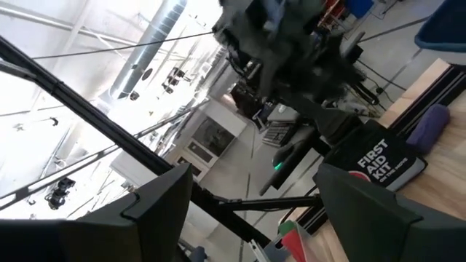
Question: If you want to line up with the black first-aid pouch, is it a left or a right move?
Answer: Compared with the jaws, the black first-aid pouch is off to the right.

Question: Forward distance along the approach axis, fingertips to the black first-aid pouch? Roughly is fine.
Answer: The forward offset of the black first-aid pouch from the gripper's fingertips along the gripper's pointing direction is 0.31 m.

